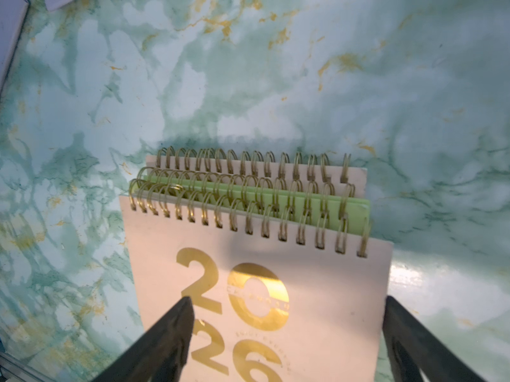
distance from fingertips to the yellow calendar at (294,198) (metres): 0.047
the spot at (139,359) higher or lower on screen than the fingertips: lower
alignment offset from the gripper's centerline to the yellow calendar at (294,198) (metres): 0.006 right and 0.037 up
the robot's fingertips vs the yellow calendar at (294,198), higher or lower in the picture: lower
